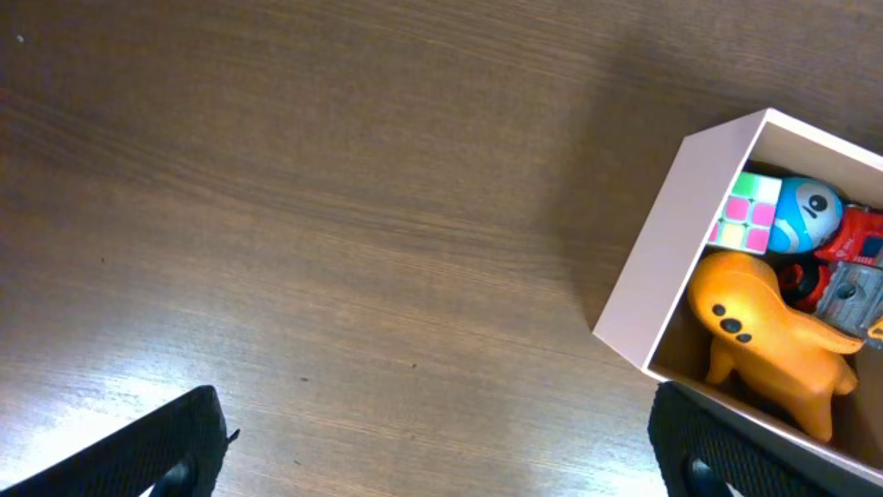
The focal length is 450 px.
**In the direction the gripper is pointing, how far off is the orange toy animal at (x=774, y=344)?
a) 13.3 cm
b) 26.6 cm
c) 9.4 cm
d) 18.8 cm**
d) 18.8 cm

**In the direction the gripper is pointing, how far off is the blue ball at (x=810, y=206)?
a) 45.4 cm
b) 23.6 cm**
b) 23.6 cm

**In the direction the gripper is pointing, how far off is the pastel puzzle cube at (x=747, y=216)?
a) 23.6 cm
b) 13.2 cm**
a) 23.6 cm

**Give me the side offset to the blue ball at (x=810, y=206), measured from the fingertips.
a) right by 26.9 cm
b) left by 26.9 cm**
a) right by 26.9 cm

**Should the jaws be shifted right to match up with the pastel puzzle cube at (x=747, y=216)?
a) Yes
b) No**
a) Yes

**Is the target, the orange toy animal at (x=774, y=344), left or right of where the fingers are?
a) right
b) left**
a) right

